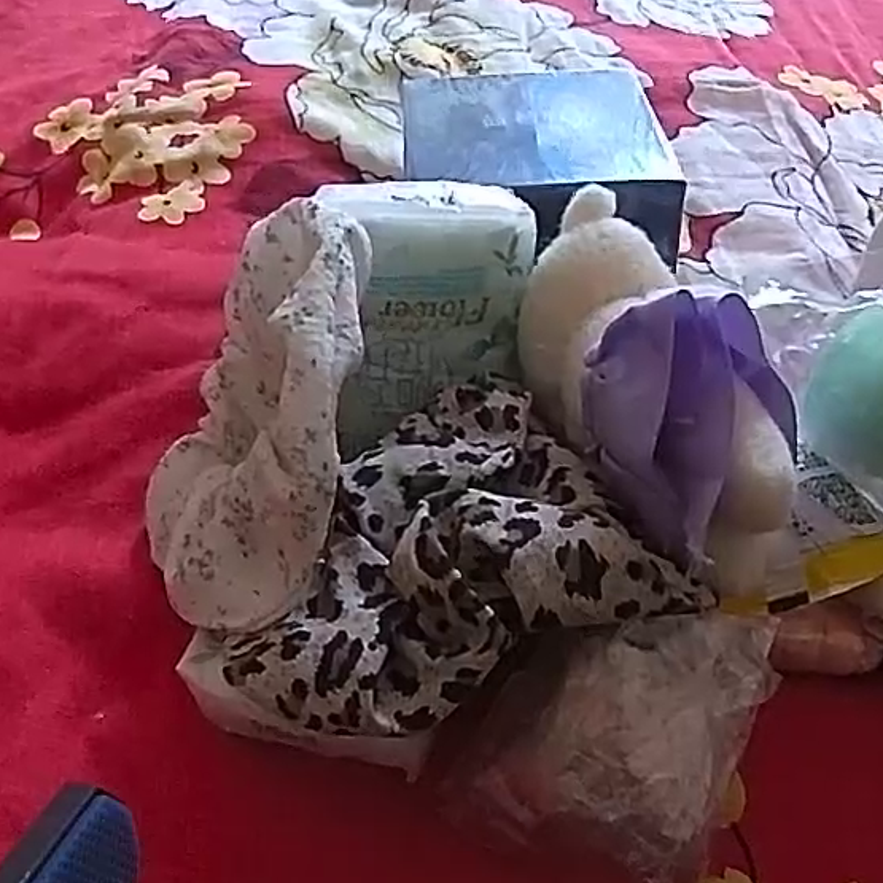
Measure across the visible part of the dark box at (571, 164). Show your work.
Real span ≈ 7.3 cm
Edges: (403, 164), (676, 164)
Apparent span = 676 - 403 = 273 px
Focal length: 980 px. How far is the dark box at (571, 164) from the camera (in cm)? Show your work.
Depth = focal length · real span / apparent span = 980 · 7.3 / 273 = 26.2 cm
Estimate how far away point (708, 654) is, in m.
0.195
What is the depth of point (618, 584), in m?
0.176
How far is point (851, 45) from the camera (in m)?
0.436
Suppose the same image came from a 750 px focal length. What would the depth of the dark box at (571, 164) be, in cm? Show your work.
Depth = focal length · real span / apparent span = 750 · 7.3 / 273 = 20.1 cm
